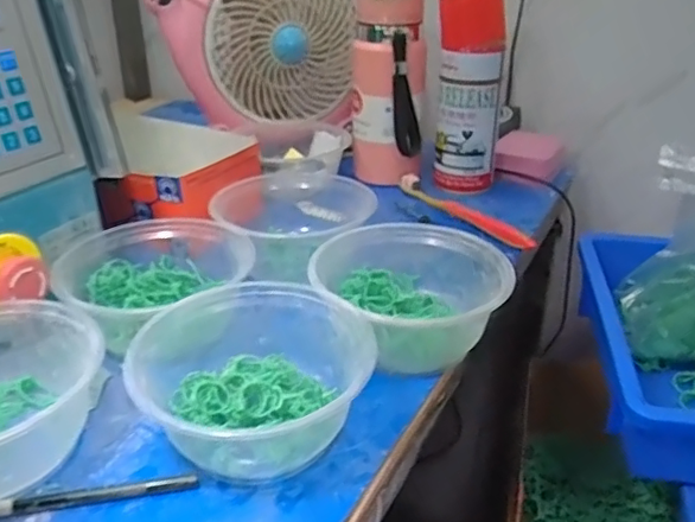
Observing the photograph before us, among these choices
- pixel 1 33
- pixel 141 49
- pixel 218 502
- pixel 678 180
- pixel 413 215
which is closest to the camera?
pixel 218 502

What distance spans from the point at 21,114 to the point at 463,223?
1.328 feet

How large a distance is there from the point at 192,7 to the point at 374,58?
0.651 feet

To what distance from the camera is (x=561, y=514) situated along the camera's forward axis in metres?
0.65

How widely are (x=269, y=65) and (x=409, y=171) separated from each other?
0.20 metres

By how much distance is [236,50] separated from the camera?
718 mm

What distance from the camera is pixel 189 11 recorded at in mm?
692

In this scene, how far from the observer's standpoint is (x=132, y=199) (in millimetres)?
581

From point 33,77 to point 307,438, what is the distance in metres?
0.30

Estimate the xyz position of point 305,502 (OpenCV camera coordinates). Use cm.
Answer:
(-2.3, 13.2, 36.1)

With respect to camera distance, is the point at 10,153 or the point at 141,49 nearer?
the point at 10,153

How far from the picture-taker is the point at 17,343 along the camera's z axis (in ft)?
1.38

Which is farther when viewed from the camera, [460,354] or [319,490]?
[460,354]

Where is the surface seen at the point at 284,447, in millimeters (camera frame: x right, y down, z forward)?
(-35, 102, 364)

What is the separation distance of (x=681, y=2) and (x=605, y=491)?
594 millimetres

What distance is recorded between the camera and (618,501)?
661 millimetres

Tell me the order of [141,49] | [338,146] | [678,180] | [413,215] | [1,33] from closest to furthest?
[1,33] → [678,180] → [413,215] → [338,146] → [141,49]

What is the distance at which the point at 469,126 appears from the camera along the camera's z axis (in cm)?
66.8

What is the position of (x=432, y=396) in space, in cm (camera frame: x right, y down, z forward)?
(5.6, 8.9, 43.6)

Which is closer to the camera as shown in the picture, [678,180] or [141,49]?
[678,180]

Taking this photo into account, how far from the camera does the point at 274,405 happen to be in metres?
0.38

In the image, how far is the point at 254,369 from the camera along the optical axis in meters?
0.40

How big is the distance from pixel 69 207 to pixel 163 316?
0.14 meters
